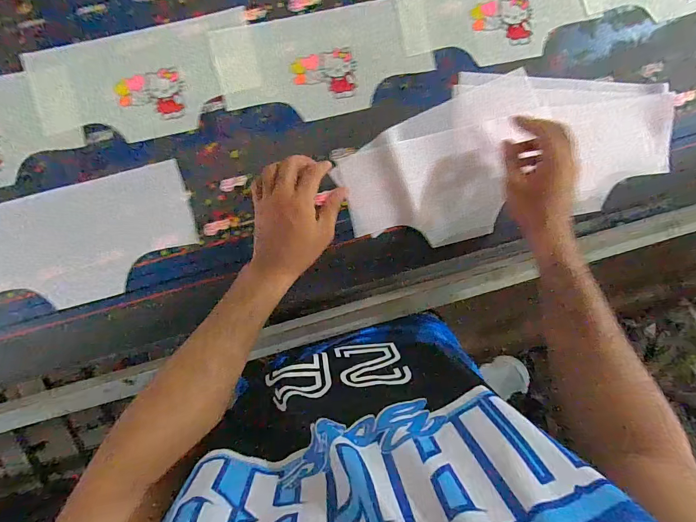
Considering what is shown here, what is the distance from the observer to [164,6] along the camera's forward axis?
1.468 feet

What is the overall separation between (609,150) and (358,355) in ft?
1.52

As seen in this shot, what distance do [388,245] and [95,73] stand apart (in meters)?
0.45

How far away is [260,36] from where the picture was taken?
0.46 m

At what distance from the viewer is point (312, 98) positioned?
0.47 meters

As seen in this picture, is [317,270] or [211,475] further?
[317,270]

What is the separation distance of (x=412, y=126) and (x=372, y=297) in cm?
24.3

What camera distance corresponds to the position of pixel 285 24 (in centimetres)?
45.5

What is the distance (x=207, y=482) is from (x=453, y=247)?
39.2 cm

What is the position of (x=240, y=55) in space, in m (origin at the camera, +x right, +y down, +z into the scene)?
(-0.142, -0.273, 0.459)

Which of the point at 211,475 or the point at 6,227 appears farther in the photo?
the point at 6,227

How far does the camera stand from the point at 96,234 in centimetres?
47.1

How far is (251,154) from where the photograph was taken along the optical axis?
0.47m

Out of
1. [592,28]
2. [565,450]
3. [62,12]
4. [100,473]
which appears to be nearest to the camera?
[565,450]

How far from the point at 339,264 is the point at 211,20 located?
364 millimetres

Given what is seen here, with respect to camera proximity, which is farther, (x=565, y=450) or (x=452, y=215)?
(x=452, y=215)

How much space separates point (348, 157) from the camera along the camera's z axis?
18.86 inches

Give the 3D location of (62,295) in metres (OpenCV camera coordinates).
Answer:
(-0.383, 0.045, 0.476)

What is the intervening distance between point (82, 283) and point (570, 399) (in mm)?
609

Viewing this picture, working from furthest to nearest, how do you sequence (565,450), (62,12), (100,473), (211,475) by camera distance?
(62,12), (100,473), (211,475), (565,450)

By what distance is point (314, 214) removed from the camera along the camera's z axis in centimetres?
41.9

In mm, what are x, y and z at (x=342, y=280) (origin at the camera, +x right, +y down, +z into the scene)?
(-7, 26, 498)

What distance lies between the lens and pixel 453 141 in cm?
48.8
